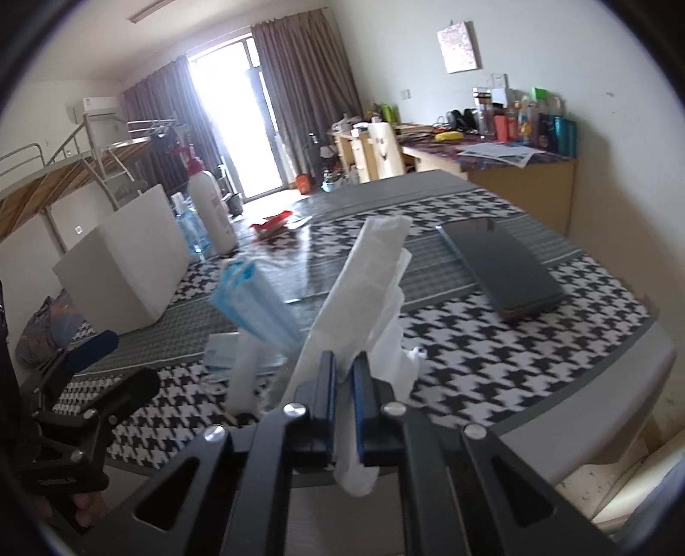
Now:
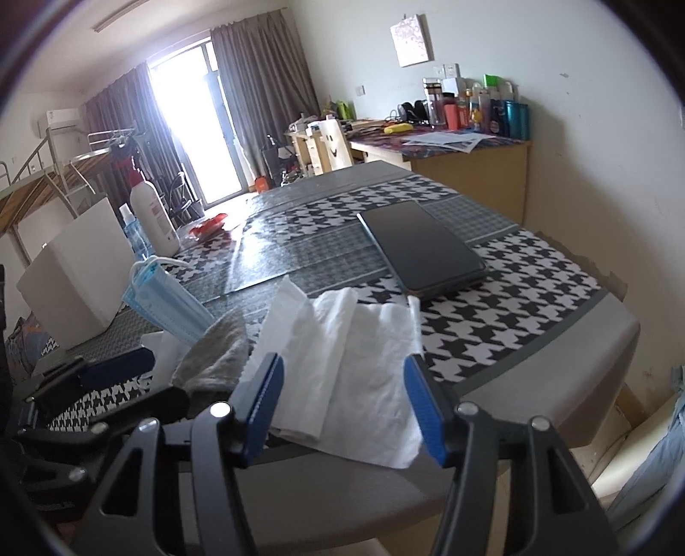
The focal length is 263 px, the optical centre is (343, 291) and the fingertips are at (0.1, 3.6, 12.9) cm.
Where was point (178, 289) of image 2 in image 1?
[272, 293]
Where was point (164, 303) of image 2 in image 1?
[258, 308]
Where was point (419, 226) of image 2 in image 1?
[503, 245]
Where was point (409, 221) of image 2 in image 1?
[493, 239]
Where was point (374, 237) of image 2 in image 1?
[461, 252]
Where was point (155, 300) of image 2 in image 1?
[250, 304]
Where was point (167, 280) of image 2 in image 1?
[263, 283]
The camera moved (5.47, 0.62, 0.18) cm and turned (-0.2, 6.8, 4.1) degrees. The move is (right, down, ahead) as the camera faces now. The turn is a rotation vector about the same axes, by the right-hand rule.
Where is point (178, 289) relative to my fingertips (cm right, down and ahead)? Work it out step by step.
Same point in image 1: (272, 293)
Lens distortion: too large to triangulate
Depth ≈ 16.9 cm
Right of the camera ≈ -12.4 cm
Down from the camera ≈ -0.2 cm
From the fingertips = (right, down, depth) − fingertips = (-12.4, -0.2, 16.9) − (0.1, 3.6, 12.9) = (-12.5, -3.8, 4.0) cm
Would the fingertips close on that exact spot? no
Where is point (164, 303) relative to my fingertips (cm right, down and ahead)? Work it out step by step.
Same point in image 1: (258, 308)
Lens distortion: too large to triangulate
Depth ≈ 15.5 cm
Right of the camera ≈ -12.7 cm
Down from the camera ≈ 0.9 cm
From the fingertips = (right, down, depth) − fingertips = (-12.7, 0.9, 15.5) − (0.1, 3.6, 12.9) = (-12.8, -2.7, 2.6) cm
Would the fingertips close on that exact spot? no
